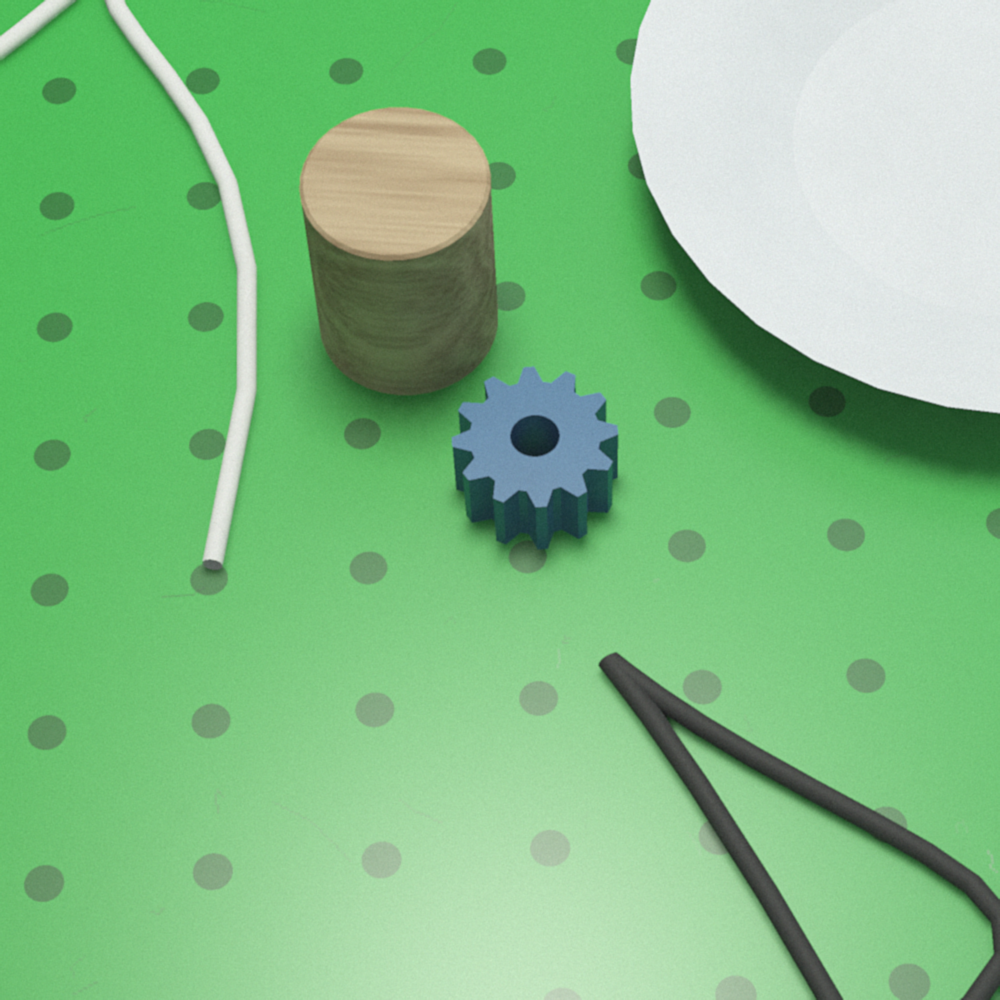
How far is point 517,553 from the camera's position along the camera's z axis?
62.7 cm

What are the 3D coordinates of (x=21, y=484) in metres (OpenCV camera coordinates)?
(-0.102, -0.003, 0.640)

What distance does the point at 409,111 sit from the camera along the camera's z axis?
0.62 meters

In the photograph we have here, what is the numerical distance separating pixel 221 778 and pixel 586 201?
162 millimetres

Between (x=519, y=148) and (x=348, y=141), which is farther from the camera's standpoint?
(x=519, y=148)

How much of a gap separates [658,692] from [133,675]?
108 mm

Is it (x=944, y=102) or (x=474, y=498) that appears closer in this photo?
(x=474, y=498)

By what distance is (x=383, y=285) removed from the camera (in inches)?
24.15

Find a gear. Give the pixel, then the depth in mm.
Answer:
[535, 457], 619 mm

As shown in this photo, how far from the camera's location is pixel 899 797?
1.954 ft

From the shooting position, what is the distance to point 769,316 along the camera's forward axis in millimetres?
630

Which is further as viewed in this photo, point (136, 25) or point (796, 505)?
point (136, 25)

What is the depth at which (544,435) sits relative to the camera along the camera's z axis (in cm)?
63.1

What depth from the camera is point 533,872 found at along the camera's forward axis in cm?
59.0

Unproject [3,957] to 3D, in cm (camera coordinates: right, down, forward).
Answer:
(-9.7, 8.9, 58.4)

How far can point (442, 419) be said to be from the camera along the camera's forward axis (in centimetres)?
64.5

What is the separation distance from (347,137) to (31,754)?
0.14 m

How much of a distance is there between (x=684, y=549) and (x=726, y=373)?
0.04 metres
